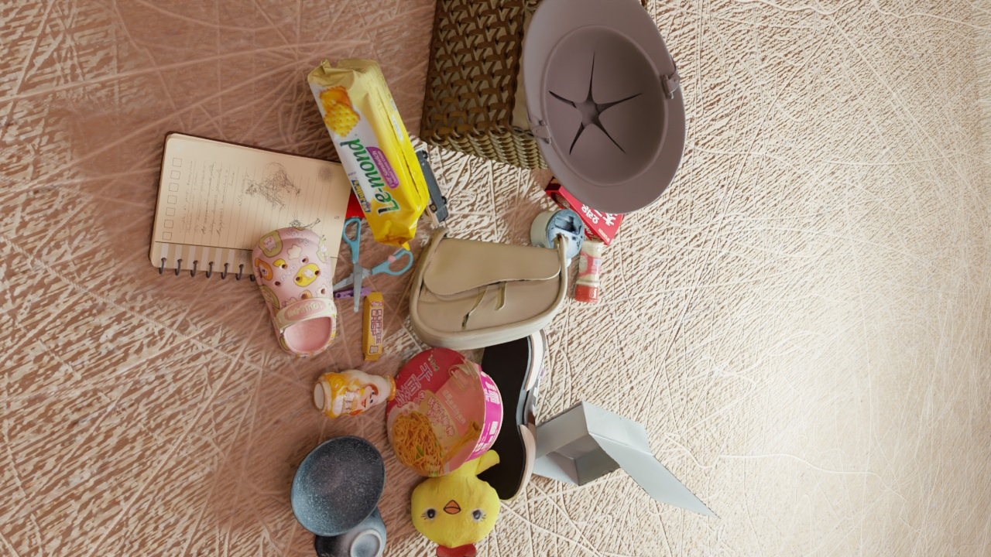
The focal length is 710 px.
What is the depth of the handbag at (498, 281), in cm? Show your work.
Opposite edges: (410, 288), (567, 288)
True size: about 22.3 cm
Size in the image = 567 - 410 = 157 px
Distance from the camera = focal length * true size / size in the image = 710 * 22.3 / 157 = 100.8 cm
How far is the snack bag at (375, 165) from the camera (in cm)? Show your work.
Opposite edges: (329, 62), (408, 249)
True size: about 26.2 cm
Size in the image = sqrt((408 - 329)^2 + (249 - 62)^2) = 203 px
Distance from the camera = focal length * true size / size in the image = 710 * 26.2 / 203 = 91.6 cm
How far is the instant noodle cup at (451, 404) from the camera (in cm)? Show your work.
Opposite edges: (440, 347), (440, 476)
True size: about 18.5 cm
Size in the image = 476 - 347 = 129 px
Distance from the camera = focal length * true size / size in the image = 710 * 18.5 / 129 = 101.8 cm
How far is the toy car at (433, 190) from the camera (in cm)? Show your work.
Opposite edges: (424, 149), (443, 222)
True size: about 10.9 cm
Size in the image = sqrt((443 - 424)^2 + (222 - 149)^2) = 75 px
Distance from the camera = focal length * true size / size in the image = 710 * 10.9 / 75 = 103.2 cm
